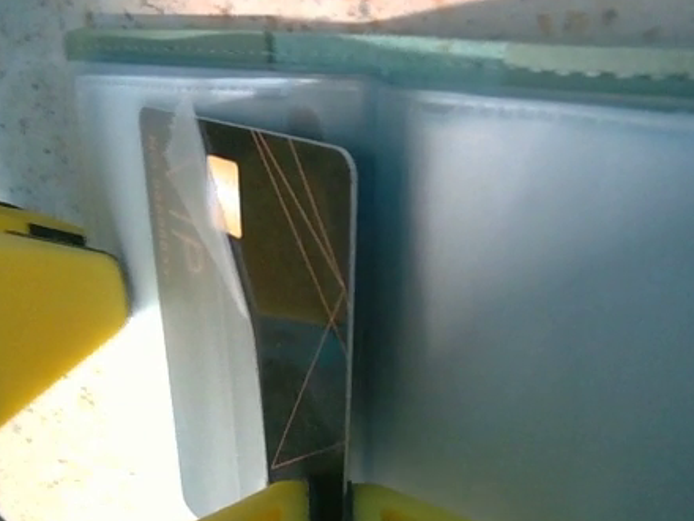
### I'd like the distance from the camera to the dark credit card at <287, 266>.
9.2 cm

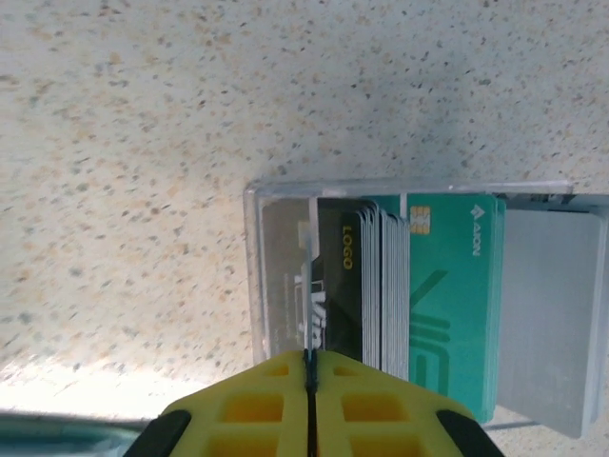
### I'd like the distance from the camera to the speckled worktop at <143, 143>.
15.4 cm

